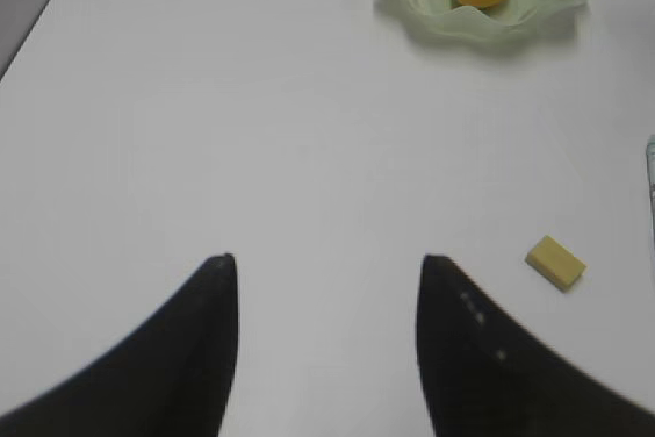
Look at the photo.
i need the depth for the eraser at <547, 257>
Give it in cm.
38.4 cm
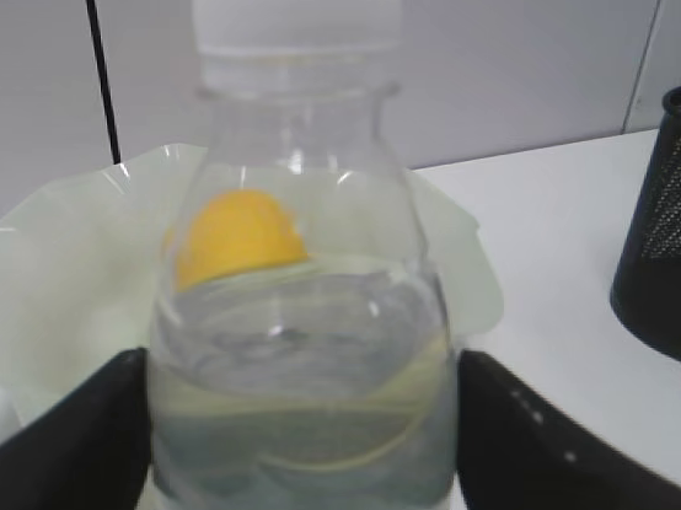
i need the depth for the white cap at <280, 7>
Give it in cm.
34.0 cm
